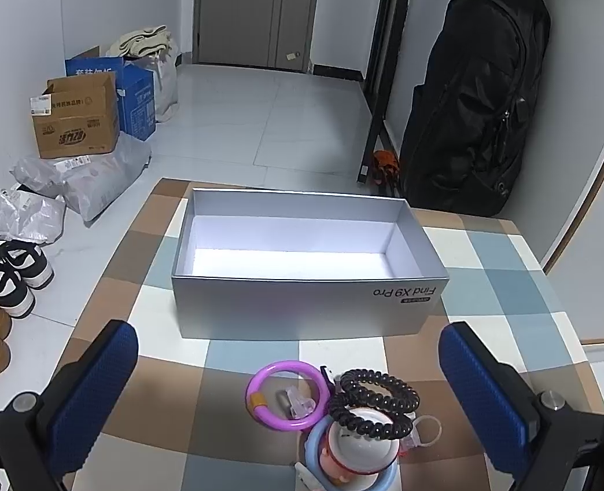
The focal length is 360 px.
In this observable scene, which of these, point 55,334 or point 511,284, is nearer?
point 511,284

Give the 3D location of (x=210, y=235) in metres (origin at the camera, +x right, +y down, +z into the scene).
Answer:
(-0.078, -0.008, 0.297)

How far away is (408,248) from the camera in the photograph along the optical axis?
29.0cm

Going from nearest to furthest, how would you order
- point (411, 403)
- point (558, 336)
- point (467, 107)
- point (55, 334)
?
point (411, 403) < point (558, 336) < point (467, 107) < point (55, 334)

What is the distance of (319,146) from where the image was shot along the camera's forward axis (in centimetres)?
144.7

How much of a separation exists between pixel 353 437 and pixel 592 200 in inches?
18.63

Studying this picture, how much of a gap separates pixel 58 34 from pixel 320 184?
43.59 inches

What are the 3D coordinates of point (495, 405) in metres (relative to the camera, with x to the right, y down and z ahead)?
(0.048, 0.040, 0.072)

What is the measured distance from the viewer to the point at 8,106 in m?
0.730

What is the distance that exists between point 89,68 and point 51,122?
311 mm

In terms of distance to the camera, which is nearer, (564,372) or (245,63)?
(564,372)

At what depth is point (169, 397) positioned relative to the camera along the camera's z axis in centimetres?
20.1

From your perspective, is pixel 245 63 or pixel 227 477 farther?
pixel 245 63

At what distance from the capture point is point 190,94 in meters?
1.768

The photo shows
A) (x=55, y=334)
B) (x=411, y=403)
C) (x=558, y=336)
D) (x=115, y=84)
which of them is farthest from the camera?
(x=115, y=84)

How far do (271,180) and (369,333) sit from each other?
1.001 meters

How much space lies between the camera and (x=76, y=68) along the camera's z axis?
98.3 centimetres

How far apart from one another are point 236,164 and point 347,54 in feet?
5.075

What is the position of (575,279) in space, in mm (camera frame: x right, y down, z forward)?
(485, 67, 493)

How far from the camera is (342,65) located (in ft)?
7.547

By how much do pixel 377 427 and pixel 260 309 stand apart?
102mm

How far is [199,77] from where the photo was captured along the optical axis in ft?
6.638

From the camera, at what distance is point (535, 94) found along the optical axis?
0.430 m
